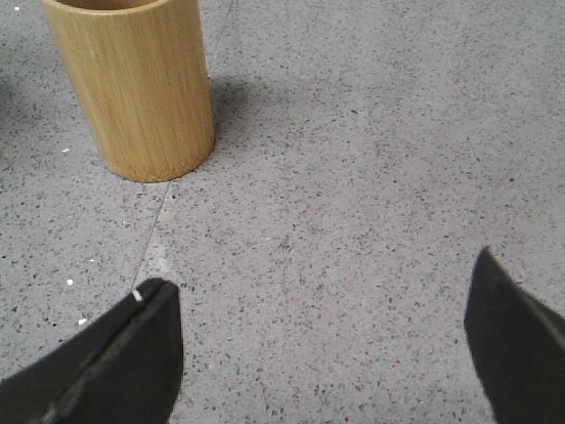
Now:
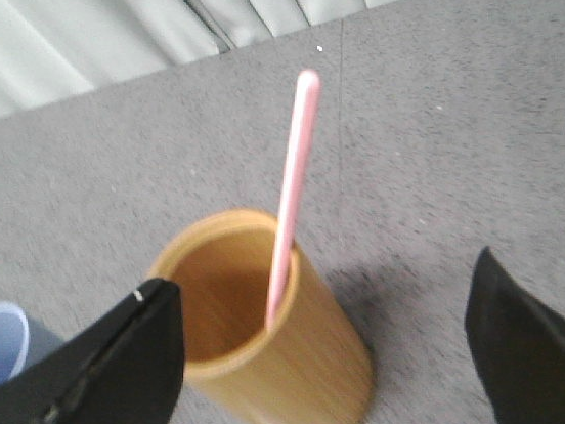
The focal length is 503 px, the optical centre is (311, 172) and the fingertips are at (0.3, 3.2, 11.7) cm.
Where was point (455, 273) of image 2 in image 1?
[302, 97]
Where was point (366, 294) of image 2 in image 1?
[225, 95]
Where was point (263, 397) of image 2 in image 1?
[129, 72]
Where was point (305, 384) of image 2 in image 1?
[166, 86]
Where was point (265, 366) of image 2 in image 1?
[143, 33]
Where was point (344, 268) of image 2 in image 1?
[211, 76]
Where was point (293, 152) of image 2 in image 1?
out of view
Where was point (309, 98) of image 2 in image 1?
out of view
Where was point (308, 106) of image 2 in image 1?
out of view
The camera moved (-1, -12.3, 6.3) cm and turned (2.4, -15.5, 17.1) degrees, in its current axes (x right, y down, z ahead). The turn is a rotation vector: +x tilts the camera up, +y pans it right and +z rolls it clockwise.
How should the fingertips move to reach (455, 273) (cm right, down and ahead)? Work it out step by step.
Same point in image 1: (302, 97)
Lens distortion: small
Without the rotation = (302, 97) rotated by (-2.4, 15.5, -17.1) degrees = (419, 102)
Disparity in y = 102 − 273 = -171 px
Pixels from centre = 102 − 172 = -70 px
Depth = (focal length × move down − pixels from centre × move ahead) / disparity = (503 × (-12.3) − (-70) × 6.3) / (-171) = (-6186.9 − (-441)) / (-171) = -5745.9 / (-171) = 33.6 cm
Right of the camera = (x − centre x) × depth / focal length = (455 − 311) × 33.6 / 503 = 9.6 cm
Down from the camera = (y − centre y) × depth / focal length = (273 − 172) × 33.6 / 503 = 6.7 cm
Offset = (right, down, depth) − fingertips = (9.6, 6.7, 33.6) − (0.3, 3.2, 11.7) = (9.3, 3.5, 21.9) cm
Between the fingers? no
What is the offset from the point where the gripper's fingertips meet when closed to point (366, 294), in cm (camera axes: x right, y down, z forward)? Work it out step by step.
Same point in image 1: (225, 95)
Lens distortion: small
Without the rotation = (225, 95) rotated by (-2.4, 15.5, -17.1) degrees = (345, 125)
Disparity in y = 125 − 294 = -169 px
Pixels from centre = 125 − 172 = -47 px
Depth = (focal length × move down − pixels from centre × move ahead) / disparity = (503 × (-12.3) − (-47) × 6.3) / (-169) = (-6186.9 − (-296.1)) / (-169) = -5890.8 / (-169) = 34.9 cm
Right of the camera = (x − centre x) × depth / focal length = (366 − 311) × 34.9 / 503 = 3.8 cm
Down from the camera = (y − centre y) × depth / focal length = (294 − 172) × 34.9 / 503 = 8.5 cm
Offset = (right, down, depth) − fingertips = (3.8, 8.5, 34.9) − (0.3, 3.2, 11.7) = (3.5, 5.3, 23.2) cm
Between the fingers? no
